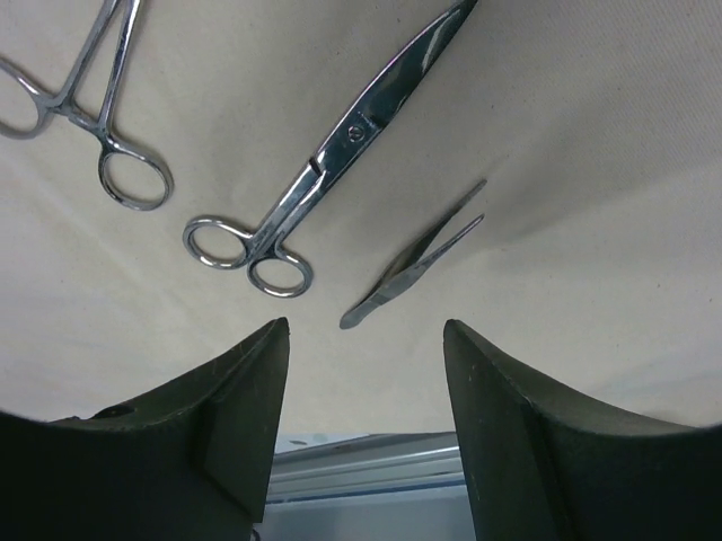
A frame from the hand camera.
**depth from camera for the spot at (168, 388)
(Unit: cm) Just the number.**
8.9

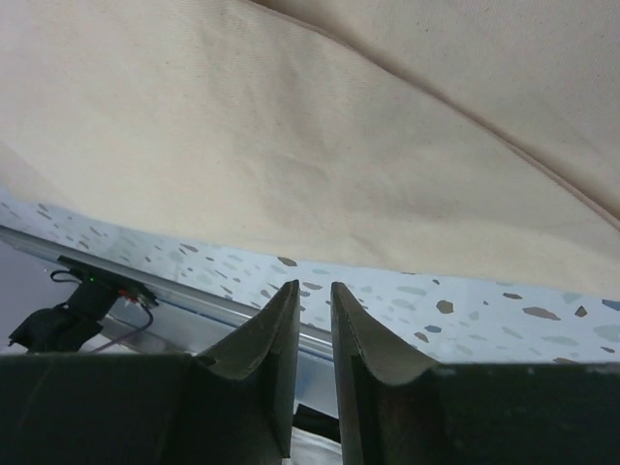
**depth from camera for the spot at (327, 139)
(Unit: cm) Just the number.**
17.5

